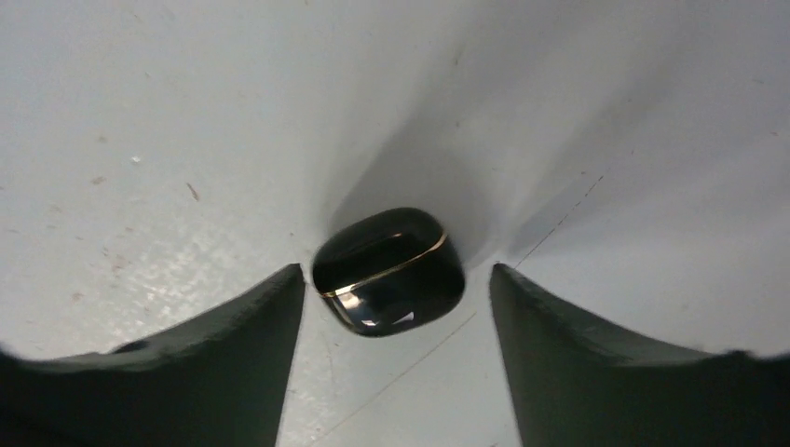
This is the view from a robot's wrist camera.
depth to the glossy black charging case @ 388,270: 13.0 centimetres.
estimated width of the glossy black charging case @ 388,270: 4.7 centimetres.
